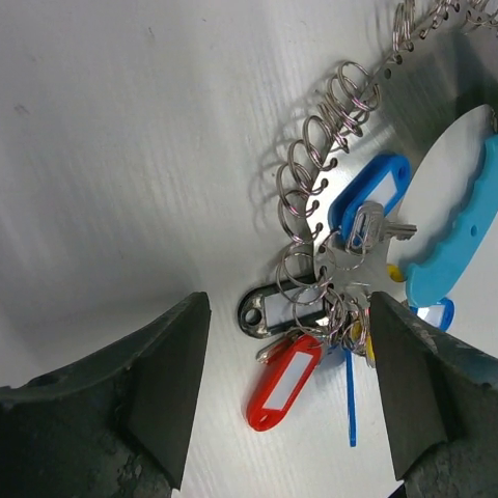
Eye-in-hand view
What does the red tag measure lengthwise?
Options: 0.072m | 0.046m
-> 0.046m
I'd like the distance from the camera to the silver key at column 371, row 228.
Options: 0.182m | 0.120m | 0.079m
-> 0.182m
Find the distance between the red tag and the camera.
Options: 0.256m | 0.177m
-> 0.177m
